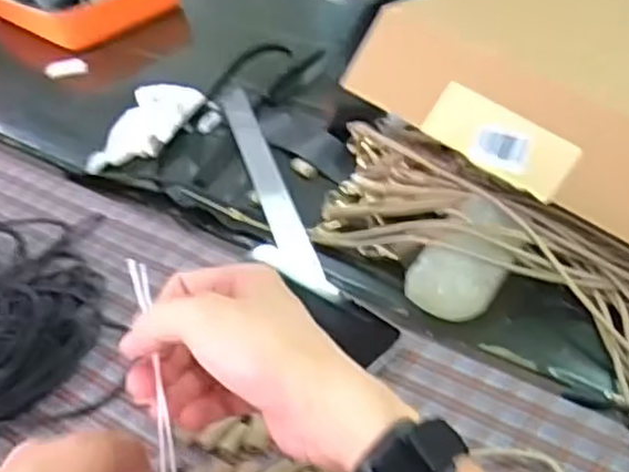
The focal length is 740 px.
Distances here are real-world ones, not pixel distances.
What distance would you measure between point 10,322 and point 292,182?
0.287m

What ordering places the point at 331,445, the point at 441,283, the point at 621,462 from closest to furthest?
the point at 331,445
the point at 621,462
the point at 441,283

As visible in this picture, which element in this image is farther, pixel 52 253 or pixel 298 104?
pixel 298 104

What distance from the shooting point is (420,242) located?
0.577 meters

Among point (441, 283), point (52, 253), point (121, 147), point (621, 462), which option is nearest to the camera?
point (621, 462)

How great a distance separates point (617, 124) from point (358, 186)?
0.241 m

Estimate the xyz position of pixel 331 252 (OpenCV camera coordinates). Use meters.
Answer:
(0.016, 0.015, 0.642)

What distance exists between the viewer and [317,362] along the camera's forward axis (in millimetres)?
340

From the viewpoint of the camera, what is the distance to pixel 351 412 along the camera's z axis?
0.328 metres

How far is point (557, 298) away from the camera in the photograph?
1.767 ft

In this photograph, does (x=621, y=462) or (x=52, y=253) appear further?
(x=52, y=253)

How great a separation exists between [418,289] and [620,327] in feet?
0.495

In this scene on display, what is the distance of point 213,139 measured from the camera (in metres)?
0.816

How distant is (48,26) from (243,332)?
0.811 metres

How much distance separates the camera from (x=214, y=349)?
0.351m

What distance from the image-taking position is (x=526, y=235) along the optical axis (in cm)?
55.0

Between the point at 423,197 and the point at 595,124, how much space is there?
158 millimetres

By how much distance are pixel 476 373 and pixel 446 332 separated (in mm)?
87

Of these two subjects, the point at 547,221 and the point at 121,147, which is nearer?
the point at 547,221

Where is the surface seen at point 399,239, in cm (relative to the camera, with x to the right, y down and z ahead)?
(7.0, 0.3, 59.6)

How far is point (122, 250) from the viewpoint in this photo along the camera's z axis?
0.644m

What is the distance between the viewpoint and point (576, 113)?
56.2 centimetres

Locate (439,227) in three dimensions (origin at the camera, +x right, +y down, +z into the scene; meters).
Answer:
(0.099, -0.006, 0.575)
